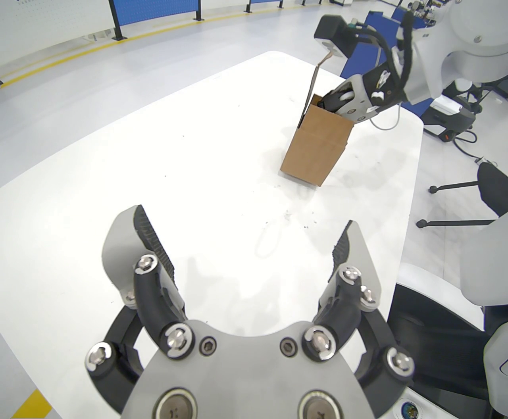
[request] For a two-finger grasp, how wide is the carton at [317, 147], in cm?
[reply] Close to 7.9 cm.
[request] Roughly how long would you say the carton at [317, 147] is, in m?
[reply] 0.114 m, roughly.
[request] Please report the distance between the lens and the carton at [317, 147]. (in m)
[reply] It's roughly 0.292 m from the lens.
